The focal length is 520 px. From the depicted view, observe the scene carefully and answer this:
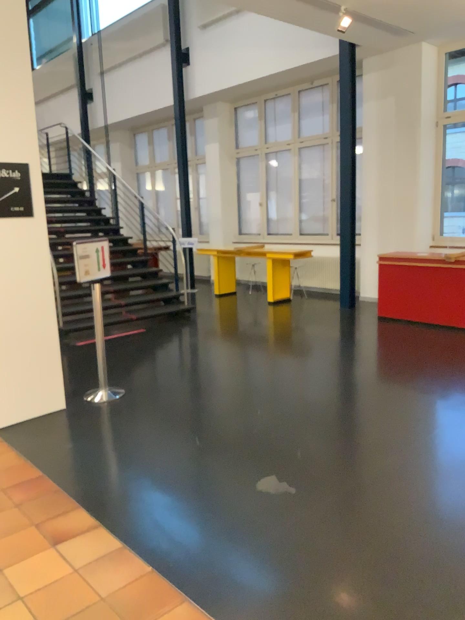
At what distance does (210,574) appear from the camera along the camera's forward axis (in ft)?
7.37

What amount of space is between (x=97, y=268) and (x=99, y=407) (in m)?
1.16

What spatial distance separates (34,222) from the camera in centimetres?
395

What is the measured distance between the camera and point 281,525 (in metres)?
2.57

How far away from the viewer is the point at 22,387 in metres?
4.05

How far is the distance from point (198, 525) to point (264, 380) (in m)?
2.17

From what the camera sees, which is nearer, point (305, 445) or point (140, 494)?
point (140, 494)

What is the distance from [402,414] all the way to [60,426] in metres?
2.55

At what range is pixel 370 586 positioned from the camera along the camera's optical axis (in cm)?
214

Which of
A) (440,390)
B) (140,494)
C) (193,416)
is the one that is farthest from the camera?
(440,390)

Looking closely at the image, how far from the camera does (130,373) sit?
497cm

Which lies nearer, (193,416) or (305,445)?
(305,445)

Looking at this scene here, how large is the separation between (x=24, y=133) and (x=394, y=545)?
142 inches

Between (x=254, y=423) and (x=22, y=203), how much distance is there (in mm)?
2393

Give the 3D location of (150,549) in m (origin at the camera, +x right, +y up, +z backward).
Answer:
(-0.38, -1.15, -2.43)

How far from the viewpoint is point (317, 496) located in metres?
2.82

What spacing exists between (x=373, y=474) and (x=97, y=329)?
2.44 metres

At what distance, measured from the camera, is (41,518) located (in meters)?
2.71

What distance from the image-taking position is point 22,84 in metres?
3.85

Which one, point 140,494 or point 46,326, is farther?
point 46,326

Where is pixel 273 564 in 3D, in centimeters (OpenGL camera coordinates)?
(19, -115, -229)

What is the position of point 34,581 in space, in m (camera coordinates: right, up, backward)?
(-0.86, -1.20, -2.25)

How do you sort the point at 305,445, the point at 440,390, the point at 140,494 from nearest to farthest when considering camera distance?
the point at 140,494 → the point at 305,445 → the point at 440,390
